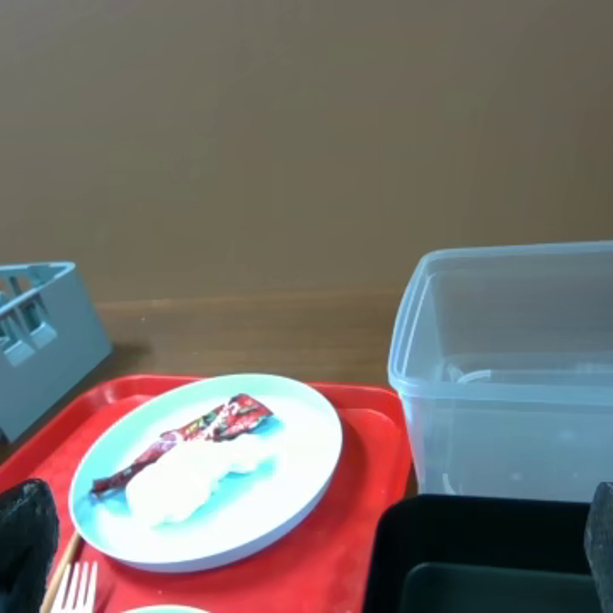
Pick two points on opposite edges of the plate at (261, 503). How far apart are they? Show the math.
Real size ≈ 17.8 cm
Edge pixels: (75, 527), (339, 421)
Size in pixels = √((339 - 75)² + (527 - 421)²) = 284 px
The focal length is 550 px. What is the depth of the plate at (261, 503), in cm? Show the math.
Depth = focal length × real size / size in pixels = 550 × 17.8 / 284 = 34.5 cm
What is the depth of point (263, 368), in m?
0.516
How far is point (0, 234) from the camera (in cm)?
72.4
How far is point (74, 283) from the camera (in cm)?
54.8
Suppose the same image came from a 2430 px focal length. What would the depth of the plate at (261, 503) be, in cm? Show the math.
Depth = focal length × real size / size in pixels = 2430 × 17.8 / 284 = 152.3 cm
